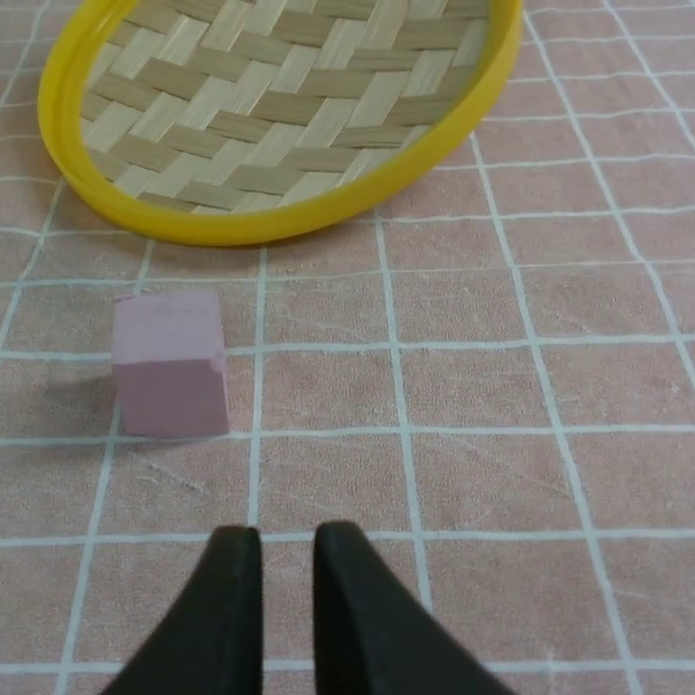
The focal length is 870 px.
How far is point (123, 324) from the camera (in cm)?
27.8
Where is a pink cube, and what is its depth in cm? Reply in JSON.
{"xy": [171, 365], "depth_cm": 26.4}
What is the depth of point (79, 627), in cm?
24.0
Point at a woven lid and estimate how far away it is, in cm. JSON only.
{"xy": [261, 97], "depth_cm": 41.6}
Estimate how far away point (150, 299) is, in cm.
28.6
